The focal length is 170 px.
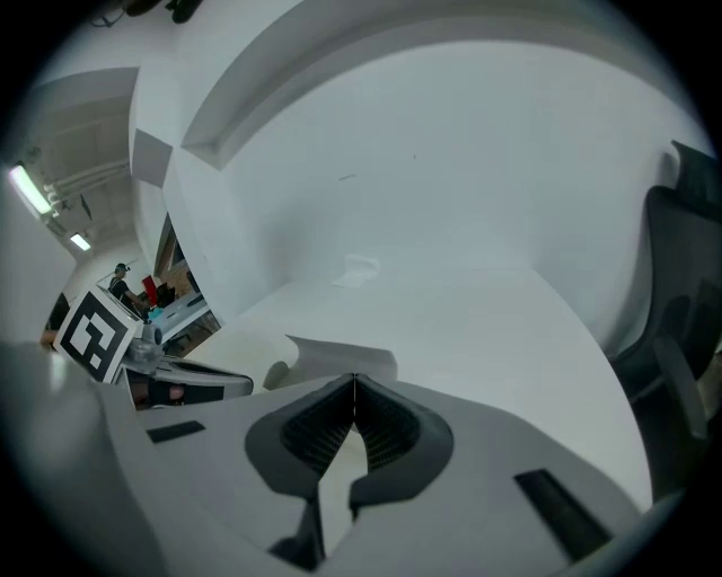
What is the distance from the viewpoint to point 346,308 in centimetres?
37.6

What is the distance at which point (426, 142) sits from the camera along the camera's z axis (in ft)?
0.93

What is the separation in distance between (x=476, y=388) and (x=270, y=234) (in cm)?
71.9

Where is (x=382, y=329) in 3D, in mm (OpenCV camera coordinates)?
(39, 68, 284)

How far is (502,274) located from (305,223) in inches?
22.02

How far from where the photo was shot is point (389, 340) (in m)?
0.26

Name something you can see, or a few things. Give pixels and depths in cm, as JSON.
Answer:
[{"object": "case", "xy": [360, 269], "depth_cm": 50.4}]

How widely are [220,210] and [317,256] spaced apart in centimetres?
51.1

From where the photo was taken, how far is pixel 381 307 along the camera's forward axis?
0.34 meters

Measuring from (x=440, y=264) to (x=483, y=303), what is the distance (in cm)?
16.4

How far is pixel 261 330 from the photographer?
37.0 cm

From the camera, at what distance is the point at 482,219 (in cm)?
31.5

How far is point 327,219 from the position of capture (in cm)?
46.8

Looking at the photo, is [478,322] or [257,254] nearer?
[478,322]

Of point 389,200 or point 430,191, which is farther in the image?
point 389,200

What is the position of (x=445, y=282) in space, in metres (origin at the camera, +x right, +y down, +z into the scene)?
(0.193, -0.017, 0.363)

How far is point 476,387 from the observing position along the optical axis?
0.15 m

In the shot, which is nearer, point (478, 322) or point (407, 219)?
point (478, 322)
